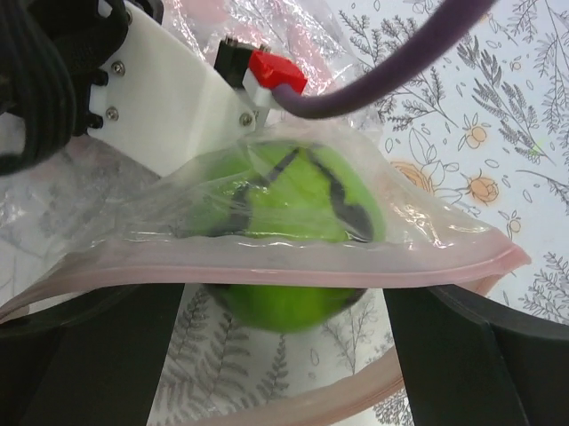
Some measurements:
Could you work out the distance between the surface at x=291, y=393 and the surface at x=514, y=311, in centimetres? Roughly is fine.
~13 cm
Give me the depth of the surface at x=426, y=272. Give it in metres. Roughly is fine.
~0.11 m
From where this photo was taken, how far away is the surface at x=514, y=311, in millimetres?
~86 mm
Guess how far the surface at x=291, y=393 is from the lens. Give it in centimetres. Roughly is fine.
~18 cm
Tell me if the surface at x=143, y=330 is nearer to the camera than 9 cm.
Nope
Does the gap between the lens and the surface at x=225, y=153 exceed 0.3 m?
Nope
